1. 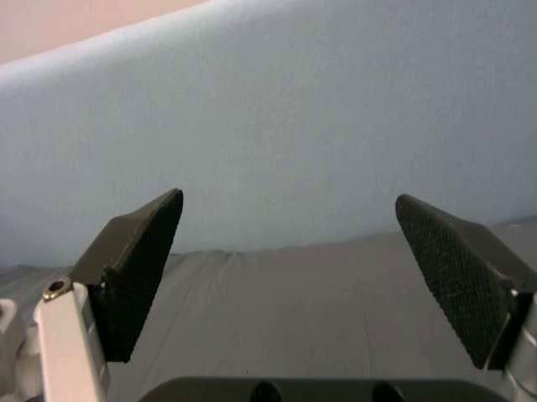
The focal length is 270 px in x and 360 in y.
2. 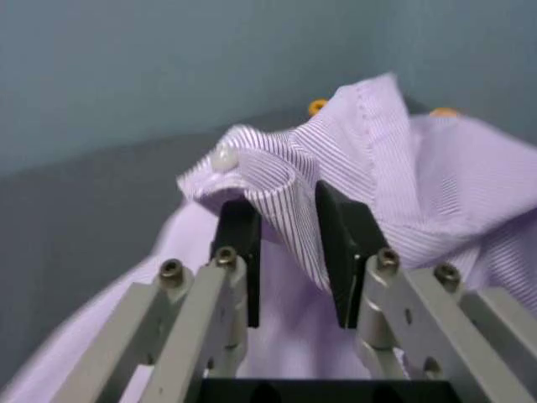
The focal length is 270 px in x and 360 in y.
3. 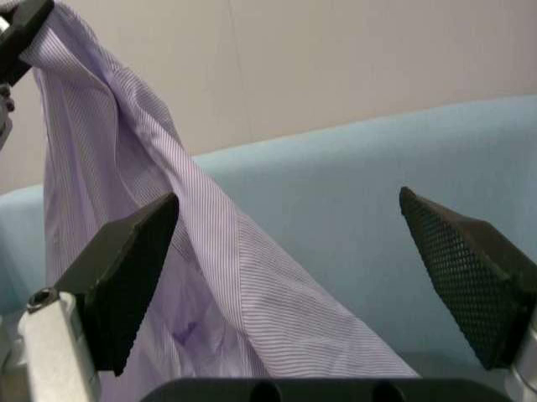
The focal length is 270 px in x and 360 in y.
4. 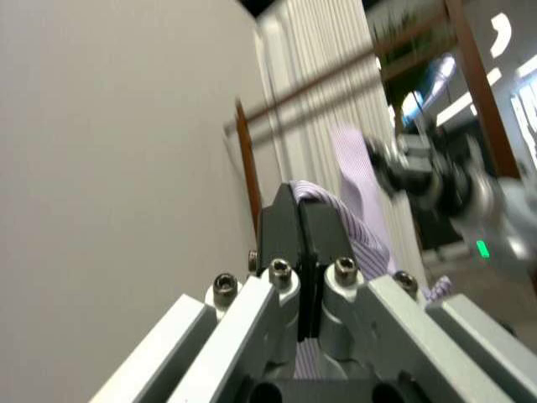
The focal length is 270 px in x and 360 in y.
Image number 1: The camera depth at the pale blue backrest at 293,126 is 47.7 centimeters.
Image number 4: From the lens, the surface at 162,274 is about 66.7 centimeters away.
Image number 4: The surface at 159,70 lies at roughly 83.4 centimeters from the camera.
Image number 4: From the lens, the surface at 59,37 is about 59.6 centimeters away.
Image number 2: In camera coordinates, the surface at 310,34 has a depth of 52.5 centimeters.
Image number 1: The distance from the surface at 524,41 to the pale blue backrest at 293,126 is 34.4 centimeters.
